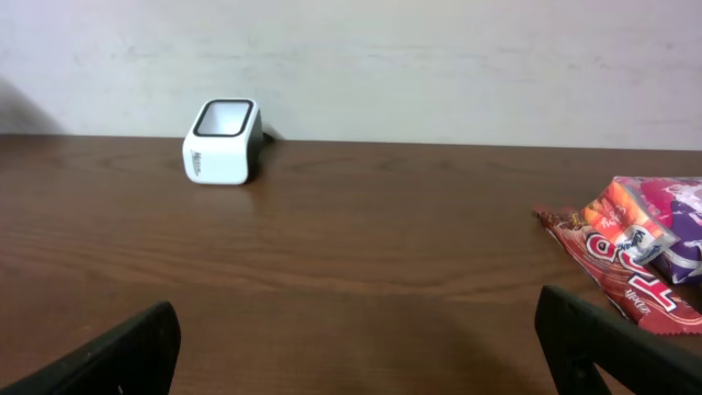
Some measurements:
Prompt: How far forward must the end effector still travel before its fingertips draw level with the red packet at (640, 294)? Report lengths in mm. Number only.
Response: 158

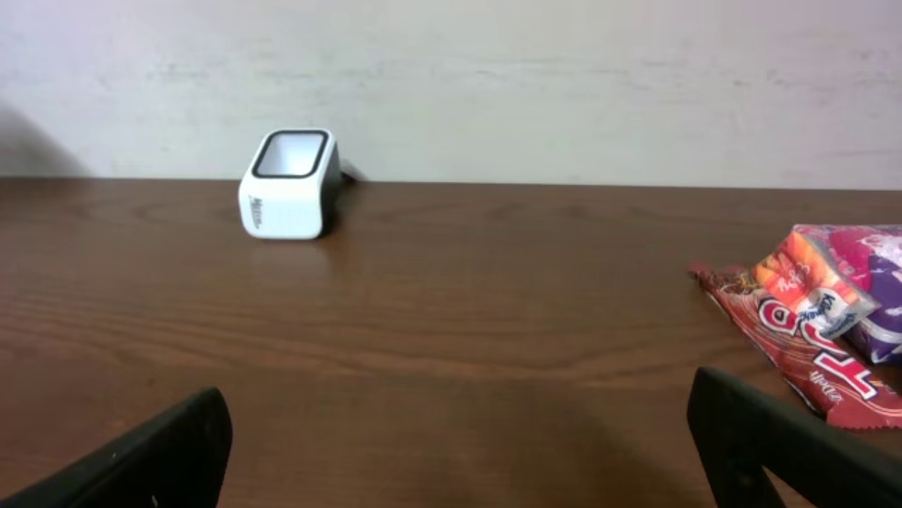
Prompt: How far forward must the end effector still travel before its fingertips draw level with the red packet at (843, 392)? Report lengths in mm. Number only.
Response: 146

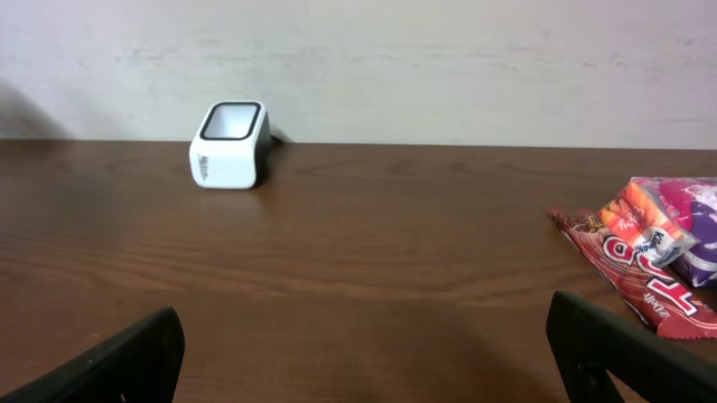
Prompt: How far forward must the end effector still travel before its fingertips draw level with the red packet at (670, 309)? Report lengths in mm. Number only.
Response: 147

